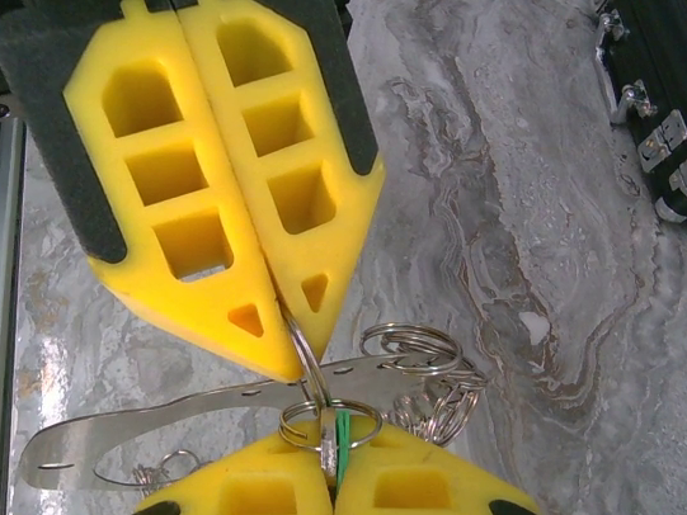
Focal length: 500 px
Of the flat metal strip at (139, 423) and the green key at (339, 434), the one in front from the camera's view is the green key.
